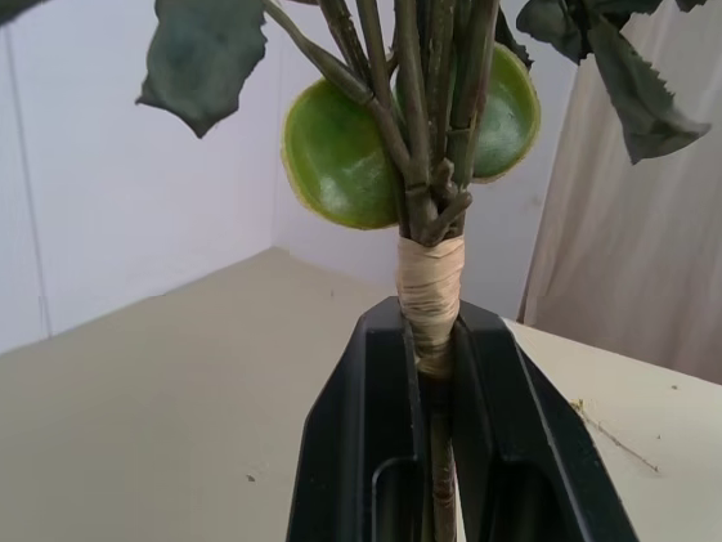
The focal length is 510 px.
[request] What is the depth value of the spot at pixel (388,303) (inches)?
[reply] Around 3.5 inches.
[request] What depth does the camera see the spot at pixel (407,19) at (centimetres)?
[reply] It's 7.3 centimetres away.
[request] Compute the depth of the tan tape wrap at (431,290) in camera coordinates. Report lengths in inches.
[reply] The tan tape wrap at (431,290) sits about 3.3 inches away.
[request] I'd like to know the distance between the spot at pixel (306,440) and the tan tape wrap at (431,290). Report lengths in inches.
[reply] Estimated: 1.2 inches.
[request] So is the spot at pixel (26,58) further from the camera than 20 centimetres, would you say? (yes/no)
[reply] Yes.
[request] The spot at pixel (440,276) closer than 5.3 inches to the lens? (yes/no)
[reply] Yes.
